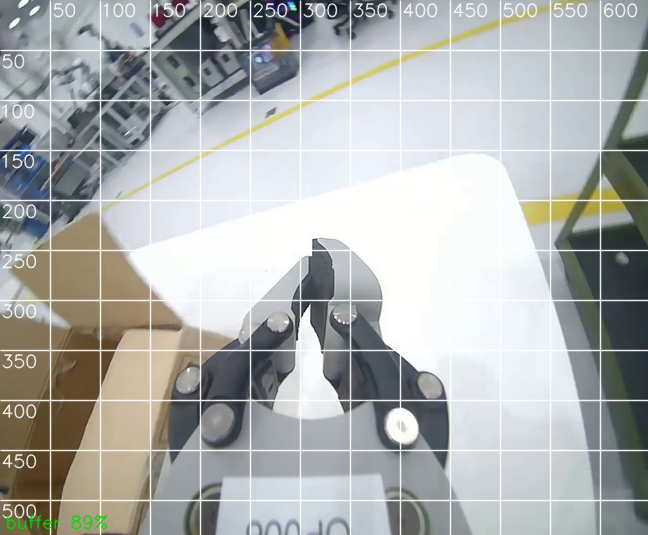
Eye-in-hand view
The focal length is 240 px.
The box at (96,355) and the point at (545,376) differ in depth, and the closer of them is the point at (545,376).
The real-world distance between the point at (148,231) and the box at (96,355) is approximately 228.6 centimeters.
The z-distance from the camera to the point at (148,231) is 228.0 centimeters.
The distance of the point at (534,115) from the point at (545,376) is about 134.2 centimeters.
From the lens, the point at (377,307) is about 9.7 centimeters away.
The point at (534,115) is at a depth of 99.4 centimeters.
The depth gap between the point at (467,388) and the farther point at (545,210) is 57.6 centimeters.
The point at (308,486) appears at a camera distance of 4.8 centimeters.
